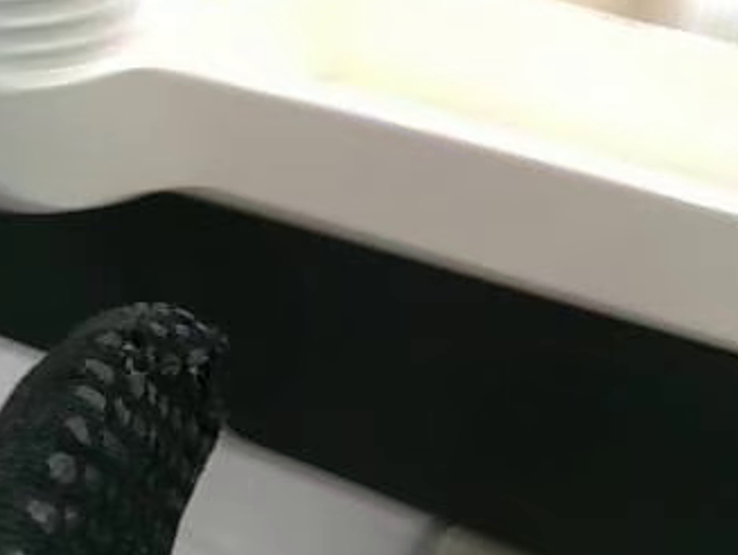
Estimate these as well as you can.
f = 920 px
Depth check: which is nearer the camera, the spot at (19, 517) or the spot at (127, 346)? The spot at (19, 517)
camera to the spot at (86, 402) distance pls Approximately 0.076 m
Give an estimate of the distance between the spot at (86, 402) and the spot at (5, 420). Approximately 0.007 m
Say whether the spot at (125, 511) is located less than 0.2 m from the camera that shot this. Yes
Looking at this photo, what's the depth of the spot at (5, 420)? Approximately 0.077 m
